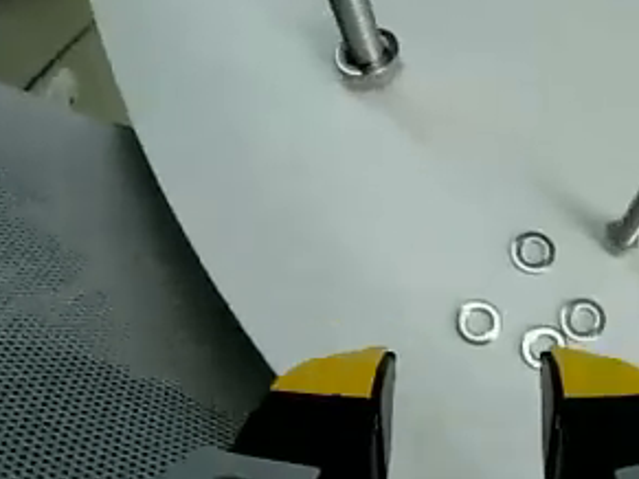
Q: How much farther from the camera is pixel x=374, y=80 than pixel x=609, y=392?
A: 6.4 inches.
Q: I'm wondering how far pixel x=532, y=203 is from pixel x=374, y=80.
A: 4.2 inches.
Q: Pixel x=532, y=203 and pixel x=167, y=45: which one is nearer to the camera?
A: Pixel x=532, y=203.
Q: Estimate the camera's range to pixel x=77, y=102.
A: 67.0 inches.
